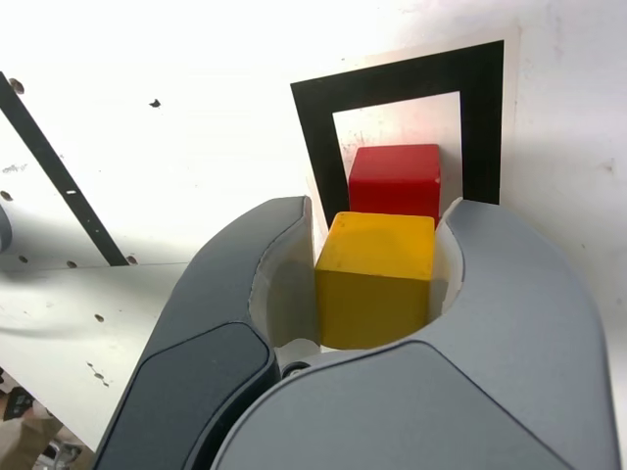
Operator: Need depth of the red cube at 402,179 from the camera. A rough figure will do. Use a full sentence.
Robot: The z-distance from the camera to the red cube at 402,179 is 0.17 m.
